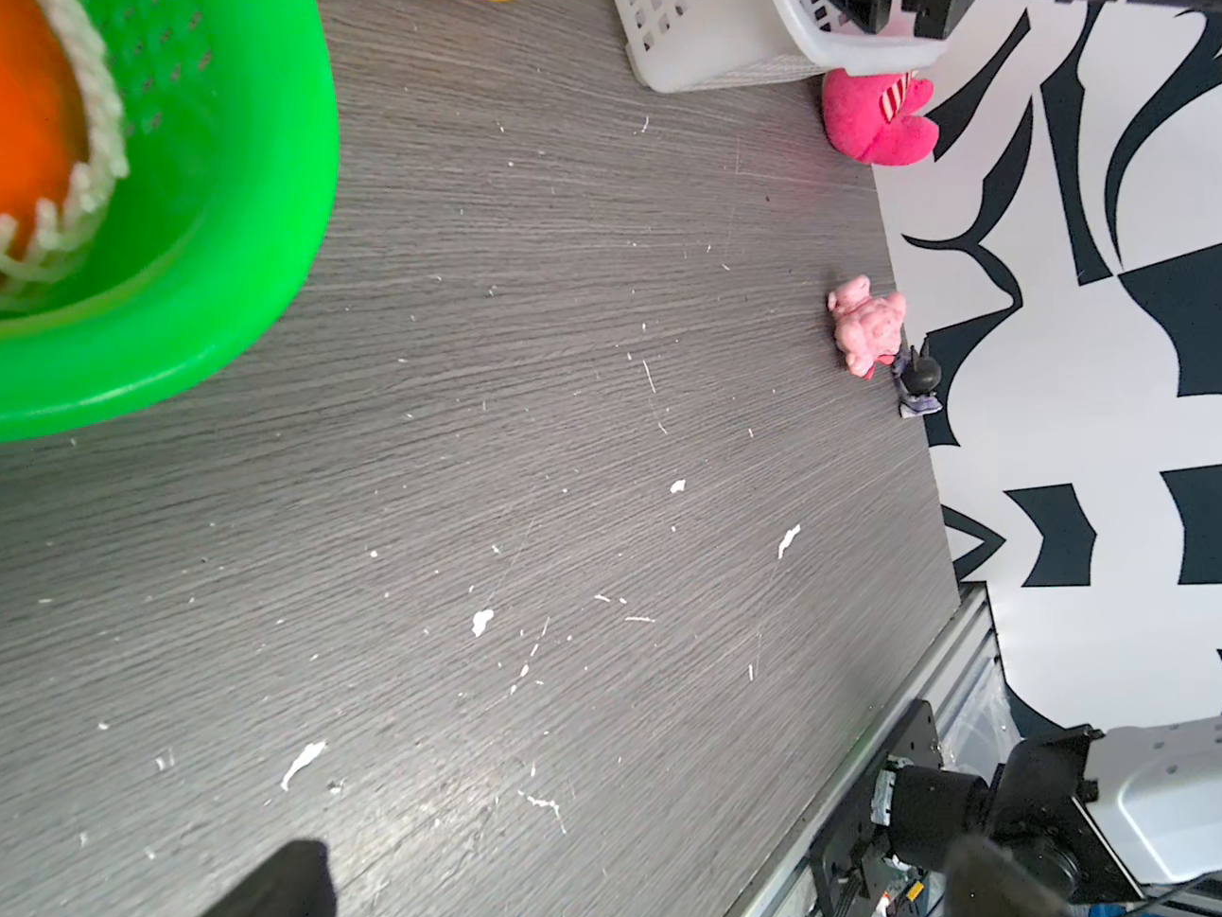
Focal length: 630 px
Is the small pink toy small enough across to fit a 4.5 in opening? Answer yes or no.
yes

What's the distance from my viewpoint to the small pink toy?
about 18.6 in

